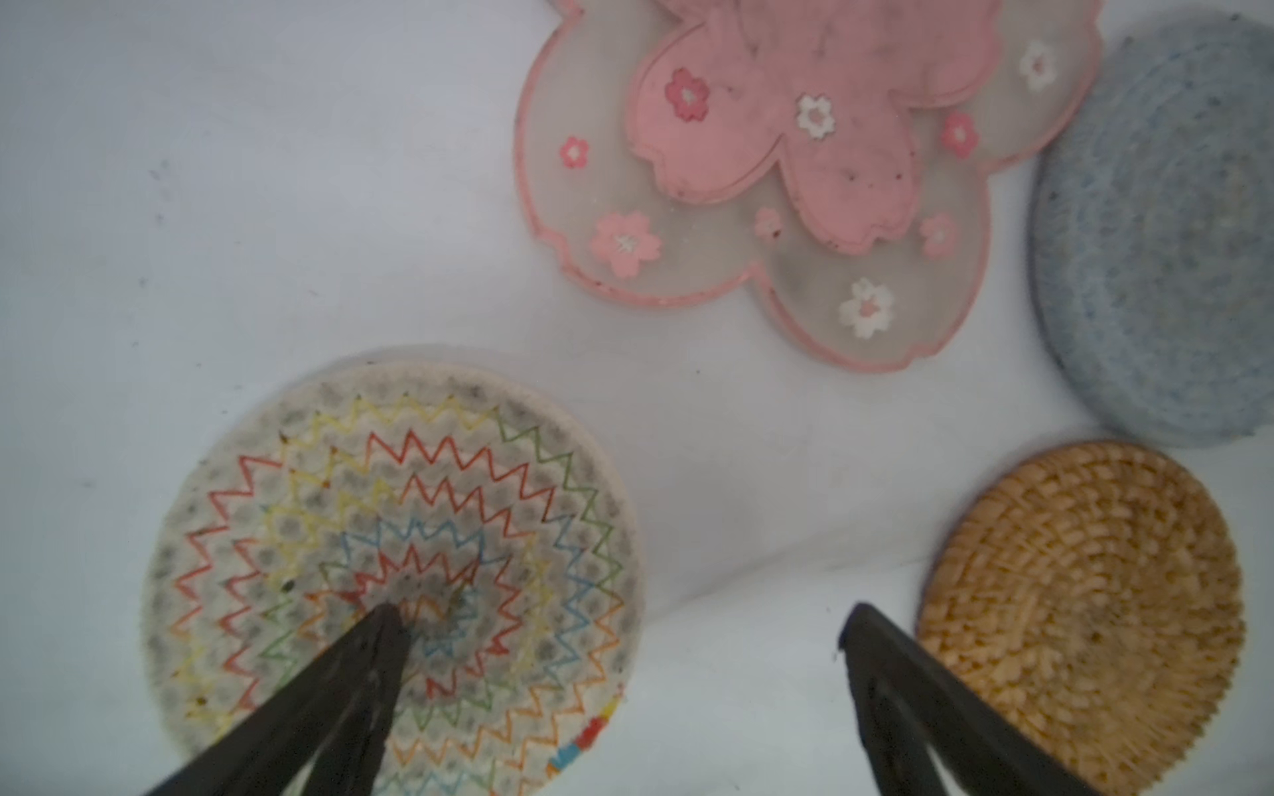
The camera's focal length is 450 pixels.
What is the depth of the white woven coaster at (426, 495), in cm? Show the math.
Actual size ≈ 10.5 cm
Edges: (164, 524), (638, 632)
Apparent size = √((638 - 164)² + (632 - 524)²) = 486 px
Distance = focal length × actual size / apparent size = 450 × 10.5 / 486 = 9.7 cm
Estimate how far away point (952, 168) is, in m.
0.11
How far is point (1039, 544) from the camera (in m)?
0.12
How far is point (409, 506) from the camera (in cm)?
9.9
